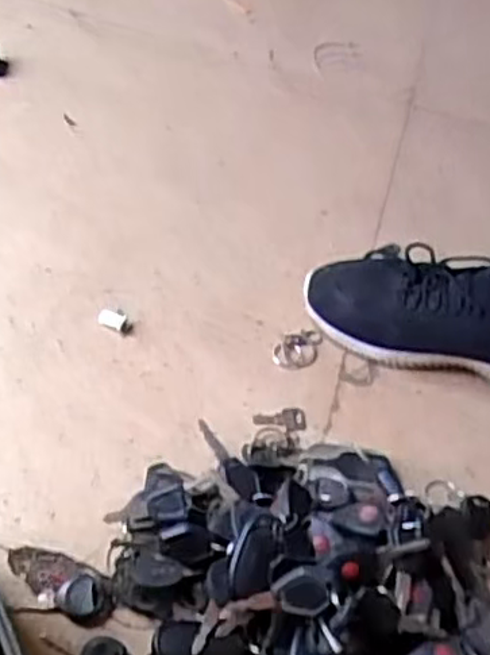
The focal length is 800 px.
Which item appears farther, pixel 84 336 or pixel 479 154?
pixel 479 154

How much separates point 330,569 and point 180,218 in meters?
0.36

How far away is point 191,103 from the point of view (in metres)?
0.85

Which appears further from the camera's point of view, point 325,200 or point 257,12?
point 257,12

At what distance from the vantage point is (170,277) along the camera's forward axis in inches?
27.38

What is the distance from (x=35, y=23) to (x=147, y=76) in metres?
0.14

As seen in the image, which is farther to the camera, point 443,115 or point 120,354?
point 443,115

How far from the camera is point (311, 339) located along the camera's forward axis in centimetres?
68.1

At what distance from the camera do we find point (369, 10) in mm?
1002

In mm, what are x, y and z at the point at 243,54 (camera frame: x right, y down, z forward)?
(-2, -314, 914)

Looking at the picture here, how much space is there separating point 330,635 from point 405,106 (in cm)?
63.3

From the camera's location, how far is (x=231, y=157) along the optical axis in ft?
2.63

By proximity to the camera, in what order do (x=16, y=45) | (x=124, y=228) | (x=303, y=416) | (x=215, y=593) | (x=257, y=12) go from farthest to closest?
1. (x=257, y=12)
2. (x=16, y=45)
3. (x=124, y=228)
4. (x=303, y=416)
5. (x=215, y=593)

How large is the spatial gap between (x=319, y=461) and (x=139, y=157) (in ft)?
1.16

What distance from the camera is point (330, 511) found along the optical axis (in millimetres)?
571

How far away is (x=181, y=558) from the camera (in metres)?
0.53

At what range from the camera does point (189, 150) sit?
0.80m

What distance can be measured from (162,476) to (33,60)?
489 millimetres

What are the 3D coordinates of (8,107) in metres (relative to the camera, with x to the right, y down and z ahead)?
(-0.239, -0.223, 0.785)

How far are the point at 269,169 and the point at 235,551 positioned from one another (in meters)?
0.40

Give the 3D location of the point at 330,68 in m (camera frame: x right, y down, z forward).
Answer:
(0.098, -0.302, 0.934)

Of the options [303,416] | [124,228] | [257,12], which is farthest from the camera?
[257,12]

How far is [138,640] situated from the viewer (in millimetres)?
525
